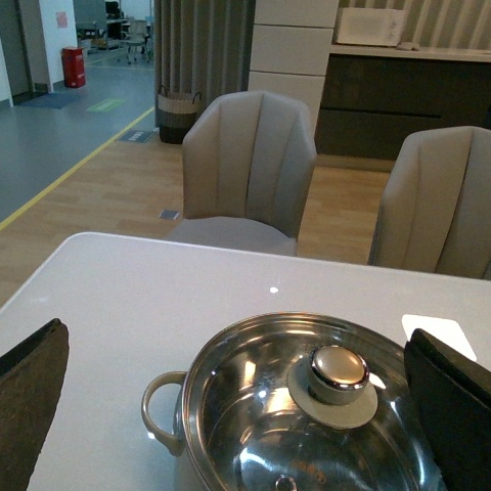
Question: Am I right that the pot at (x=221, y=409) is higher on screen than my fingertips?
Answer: No.

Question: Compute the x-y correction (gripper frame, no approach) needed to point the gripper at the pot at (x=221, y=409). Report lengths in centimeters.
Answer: The sideways and vertical offset from the gripper's axis to the pot at (x=221, y=409) is 1.4 centimeters to the right and 25.1 centimeters down.

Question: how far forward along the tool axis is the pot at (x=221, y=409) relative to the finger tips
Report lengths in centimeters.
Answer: Roughly 18.0 centimeters ahead of the tips.

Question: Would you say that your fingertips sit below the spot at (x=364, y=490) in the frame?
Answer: No.

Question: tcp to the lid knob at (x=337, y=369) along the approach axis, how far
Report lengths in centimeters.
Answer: 14.1 centimeters forward.

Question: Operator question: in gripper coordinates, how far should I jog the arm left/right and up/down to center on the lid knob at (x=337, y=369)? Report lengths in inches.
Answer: Shift 3.7 inches to the right and 6.2 inches down.

